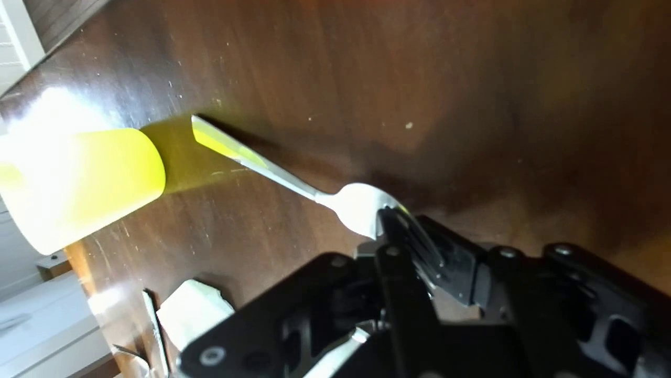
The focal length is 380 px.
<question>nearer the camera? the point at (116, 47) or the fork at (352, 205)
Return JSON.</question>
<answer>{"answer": "fork at (352, 205)"}</answer>
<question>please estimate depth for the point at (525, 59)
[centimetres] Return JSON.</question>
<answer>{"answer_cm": 13.0}</answer>
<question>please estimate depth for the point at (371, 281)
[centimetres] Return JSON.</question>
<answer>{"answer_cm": 12.1}</answer>
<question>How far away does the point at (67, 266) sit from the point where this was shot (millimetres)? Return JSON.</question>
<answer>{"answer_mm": 2364}</answer>
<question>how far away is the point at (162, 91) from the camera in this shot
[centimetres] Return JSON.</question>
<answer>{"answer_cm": 25.9}</answer>
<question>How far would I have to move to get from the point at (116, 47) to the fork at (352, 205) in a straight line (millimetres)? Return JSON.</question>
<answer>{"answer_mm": 214}</answer>
